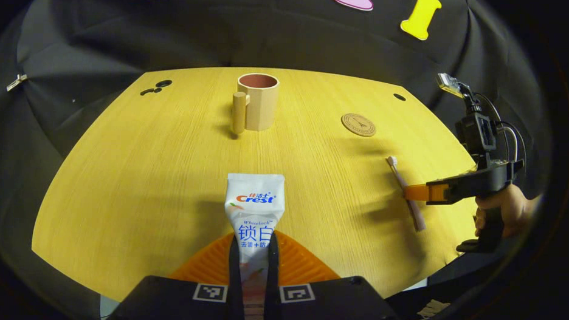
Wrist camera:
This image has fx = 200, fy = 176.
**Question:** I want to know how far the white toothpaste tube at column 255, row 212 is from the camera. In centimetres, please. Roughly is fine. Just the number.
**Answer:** 13

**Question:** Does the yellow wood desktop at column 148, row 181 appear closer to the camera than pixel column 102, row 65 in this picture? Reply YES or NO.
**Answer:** YES

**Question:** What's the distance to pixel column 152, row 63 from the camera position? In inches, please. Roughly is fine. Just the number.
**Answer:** 18

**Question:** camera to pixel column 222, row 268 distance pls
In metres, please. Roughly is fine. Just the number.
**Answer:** 0.08

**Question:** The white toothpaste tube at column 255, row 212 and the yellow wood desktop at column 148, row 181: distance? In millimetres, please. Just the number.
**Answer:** 226

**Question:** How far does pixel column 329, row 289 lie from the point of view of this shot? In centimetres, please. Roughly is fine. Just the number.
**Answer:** 7

